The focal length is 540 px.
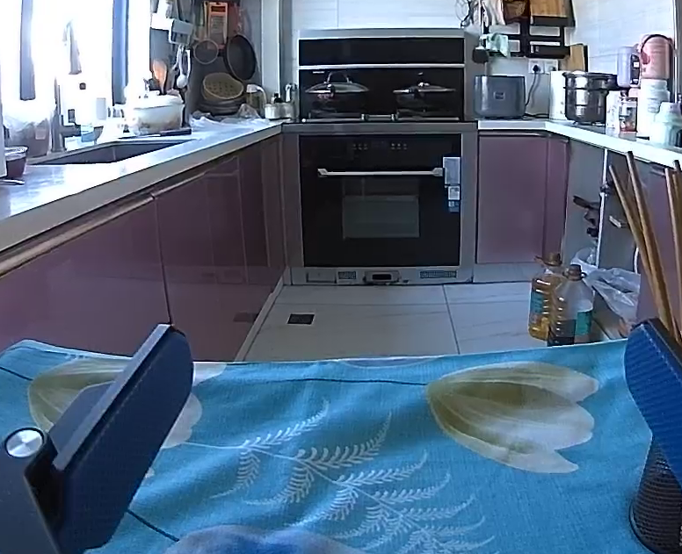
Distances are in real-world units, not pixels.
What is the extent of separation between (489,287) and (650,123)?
118.0cm

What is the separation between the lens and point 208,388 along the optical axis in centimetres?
41.2

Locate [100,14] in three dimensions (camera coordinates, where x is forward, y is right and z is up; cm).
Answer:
(202.1, -110.4, 109.2)

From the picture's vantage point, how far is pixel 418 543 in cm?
27.7

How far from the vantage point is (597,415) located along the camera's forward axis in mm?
364

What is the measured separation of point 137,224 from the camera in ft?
3.556

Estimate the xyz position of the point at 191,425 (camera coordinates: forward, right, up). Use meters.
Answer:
(0.381, -0.111, -0.112)

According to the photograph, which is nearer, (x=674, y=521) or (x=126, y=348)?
(x=674, y=521)

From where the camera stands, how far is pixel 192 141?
5.556 ft

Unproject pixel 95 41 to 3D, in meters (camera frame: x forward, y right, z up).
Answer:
(2.034, -1.109, 0.964)

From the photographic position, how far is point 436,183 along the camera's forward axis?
8.174 ft

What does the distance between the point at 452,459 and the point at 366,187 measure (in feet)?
7.405

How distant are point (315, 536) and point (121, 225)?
0.864 m

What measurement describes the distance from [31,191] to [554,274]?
5.703ft

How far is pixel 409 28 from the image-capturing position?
2.759 m

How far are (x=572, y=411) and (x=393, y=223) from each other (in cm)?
224.2

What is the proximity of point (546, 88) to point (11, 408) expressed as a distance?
9.912ft

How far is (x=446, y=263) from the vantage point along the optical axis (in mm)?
2625

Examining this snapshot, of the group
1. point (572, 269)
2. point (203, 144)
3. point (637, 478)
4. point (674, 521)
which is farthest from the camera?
point (572, 269)

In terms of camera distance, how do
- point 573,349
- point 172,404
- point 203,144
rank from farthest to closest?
1. point 203,144
2. point 573,349
3. point 172,404

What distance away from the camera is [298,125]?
246.0 cm

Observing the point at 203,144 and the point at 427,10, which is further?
the point at 427,10

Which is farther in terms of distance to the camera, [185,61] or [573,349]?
[185,61]
